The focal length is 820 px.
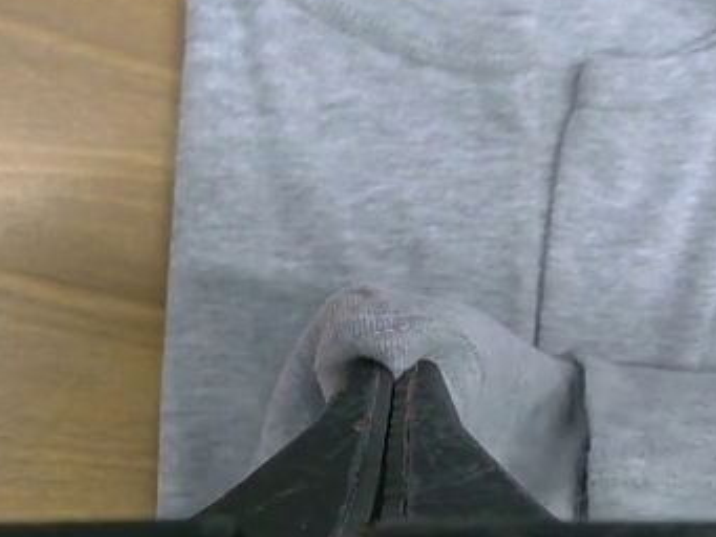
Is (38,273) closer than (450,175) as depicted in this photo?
Yes

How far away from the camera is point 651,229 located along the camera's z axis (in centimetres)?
24.4

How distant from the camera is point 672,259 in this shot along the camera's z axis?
0.246 metres

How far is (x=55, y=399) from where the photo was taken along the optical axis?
0.202 m

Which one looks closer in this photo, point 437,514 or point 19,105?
point 437,514

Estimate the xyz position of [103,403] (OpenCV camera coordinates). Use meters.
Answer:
(-0.061, 0.033, 0.205)

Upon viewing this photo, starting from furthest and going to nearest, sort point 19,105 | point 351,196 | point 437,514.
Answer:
point 351,196
point 19,105
point 437,514

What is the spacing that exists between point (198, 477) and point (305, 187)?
3.07 inches

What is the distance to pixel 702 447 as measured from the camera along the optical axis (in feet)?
0.643

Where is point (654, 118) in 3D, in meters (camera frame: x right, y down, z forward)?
(0.090, -0.046, 0.243)

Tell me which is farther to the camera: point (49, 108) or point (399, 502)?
point (49, 108)

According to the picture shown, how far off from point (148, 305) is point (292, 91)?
65mm

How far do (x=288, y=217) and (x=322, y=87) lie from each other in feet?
0.115

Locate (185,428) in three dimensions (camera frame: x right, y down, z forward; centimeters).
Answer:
(-4.2, 4.0, 20.8)

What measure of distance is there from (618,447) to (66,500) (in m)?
0.136

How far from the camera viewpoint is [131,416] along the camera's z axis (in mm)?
207

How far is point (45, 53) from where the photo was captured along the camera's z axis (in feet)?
0.654

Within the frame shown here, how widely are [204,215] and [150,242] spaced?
0.58 inches

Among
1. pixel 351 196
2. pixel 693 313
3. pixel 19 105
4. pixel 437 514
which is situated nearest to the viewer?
pixel 437 514

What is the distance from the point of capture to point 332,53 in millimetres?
217

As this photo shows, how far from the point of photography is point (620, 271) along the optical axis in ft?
0.791

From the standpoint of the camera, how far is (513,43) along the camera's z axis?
8.88 inches
